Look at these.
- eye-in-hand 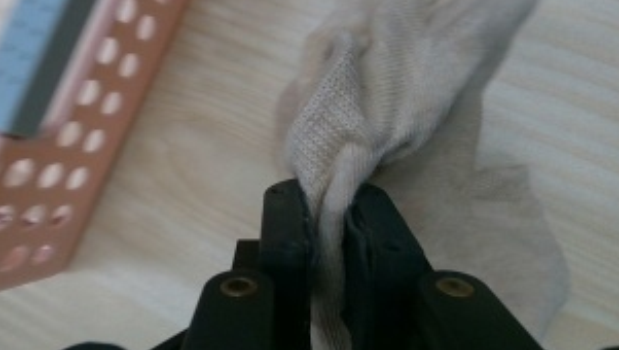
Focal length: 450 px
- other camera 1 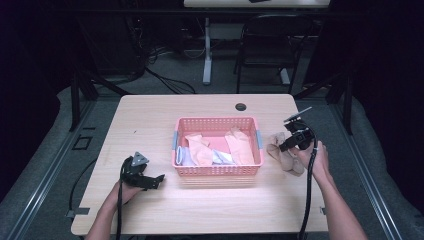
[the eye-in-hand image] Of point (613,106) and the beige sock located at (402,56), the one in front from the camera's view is the beige sock located at (402,56).
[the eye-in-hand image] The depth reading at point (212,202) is 17.5 centimeters.
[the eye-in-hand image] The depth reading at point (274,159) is 17.5 centimeters.
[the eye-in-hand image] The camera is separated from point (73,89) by 13.0 centimeters.
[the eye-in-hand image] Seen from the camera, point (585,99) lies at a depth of 16.8 centimeters.
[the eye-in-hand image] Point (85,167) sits 15.7 centimeters from the camera.
